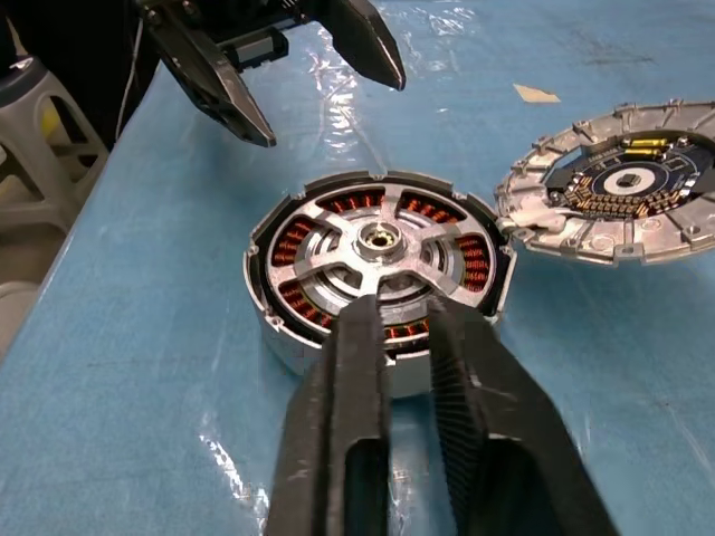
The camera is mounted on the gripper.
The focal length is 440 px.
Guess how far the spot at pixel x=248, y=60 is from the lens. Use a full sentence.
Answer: Measured from the camera, the spot at pixel x=248, y=60 is 20.6 centimeters away.
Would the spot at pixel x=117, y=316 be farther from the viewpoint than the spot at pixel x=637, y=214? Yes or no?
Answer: Yes.
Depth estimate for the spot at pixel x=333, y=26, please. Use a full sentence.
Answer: In camera coordinates, the spot at pixel x=333, y=26 has a depth of 19.3 centimeters.
